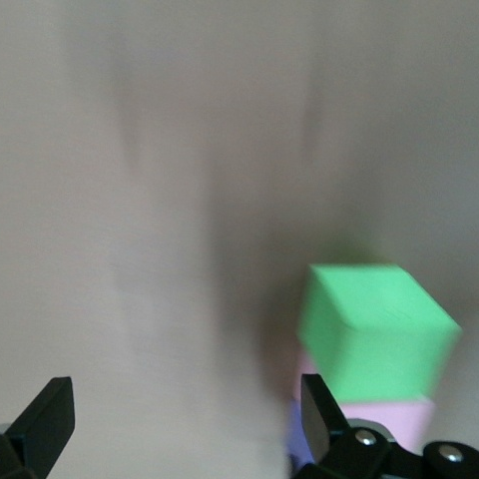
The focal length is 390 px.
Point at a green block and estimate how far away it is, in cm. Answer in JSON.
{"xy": [377, 336], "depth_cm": 19.1}
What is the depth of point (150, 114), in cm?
20.0
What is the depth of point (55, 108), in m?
0.194
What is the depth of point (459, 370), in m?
0.308
